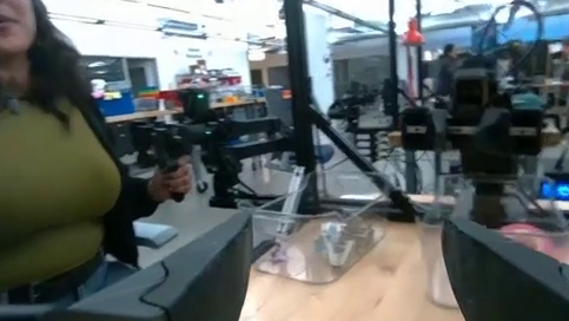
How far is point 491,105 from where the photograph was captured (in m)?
0.519

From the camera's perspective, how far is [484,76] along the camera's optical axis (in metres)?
0.511

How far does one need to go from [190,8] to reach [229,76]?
0.898m

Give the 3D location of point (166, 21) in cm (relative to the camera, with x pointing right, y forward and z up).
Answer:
(-135.3, 456.3, 160.6)

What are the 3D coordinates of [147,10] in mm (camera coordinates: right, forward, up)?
(-1513, 4406, 1678)

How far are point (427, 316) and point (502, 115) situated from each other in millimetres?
275

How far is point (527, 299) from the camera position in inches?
2.64

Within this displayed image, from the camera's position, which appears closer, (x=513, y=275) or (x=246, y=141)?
(x=513, y=275)

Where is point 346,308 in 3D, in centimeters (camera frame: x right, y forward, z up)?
(7.8, 46.6, -18.3)

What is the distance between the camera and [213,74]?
493.3cm

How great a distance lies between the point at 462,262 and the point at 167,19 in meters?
4.971

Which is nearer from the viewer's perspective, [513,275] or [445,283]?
[513,275]

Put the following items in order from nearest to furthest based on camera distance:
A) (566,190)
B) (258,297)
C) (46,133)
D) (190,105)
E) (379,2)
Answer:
(258,297) → (46,133) → (190,105) → (566,190) → (379,2)

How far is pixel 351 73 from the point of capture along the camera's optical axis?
15.492ft

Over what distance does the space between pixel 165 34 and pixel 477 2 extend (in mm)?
3659

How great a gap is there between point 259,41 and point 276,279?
4.780m

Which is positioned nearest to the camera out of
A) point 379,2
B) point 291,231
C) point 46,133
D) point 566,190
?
point 291,231

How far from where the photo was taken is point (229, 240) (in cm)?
8.6

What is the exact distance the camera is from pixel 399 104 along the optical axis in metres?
2.206

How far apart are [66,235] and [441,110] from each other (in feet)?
2.340

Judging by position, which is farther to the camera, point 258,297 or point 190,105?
point 190,105

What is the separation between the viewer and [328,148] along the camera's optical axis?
2.606 feet

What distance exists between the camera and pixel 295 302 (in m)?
0.493
